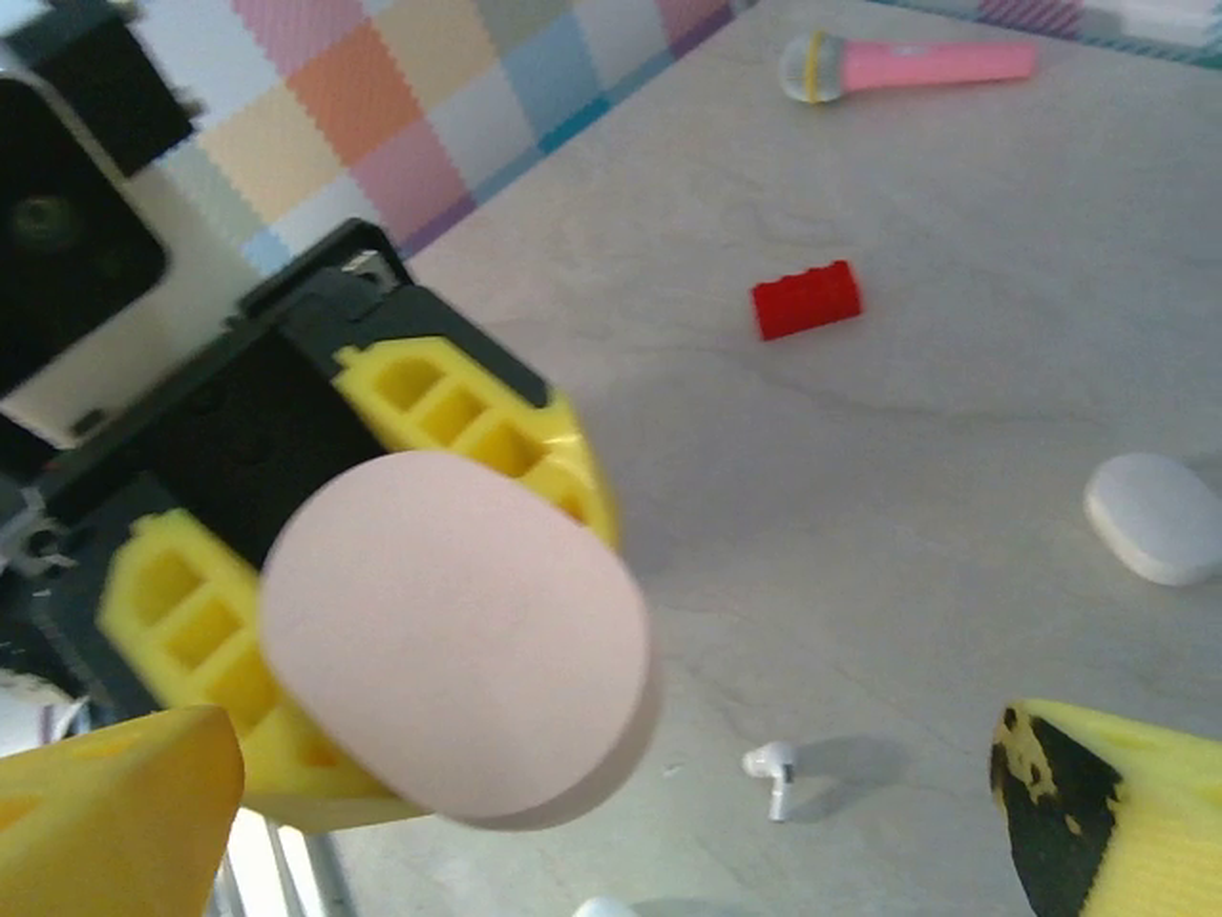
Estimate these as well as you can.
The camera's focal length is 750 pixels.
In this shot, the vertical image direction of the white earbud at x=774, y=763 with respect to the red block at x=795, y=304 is down.
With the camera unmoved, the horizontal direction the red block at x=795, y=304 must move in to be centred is left.
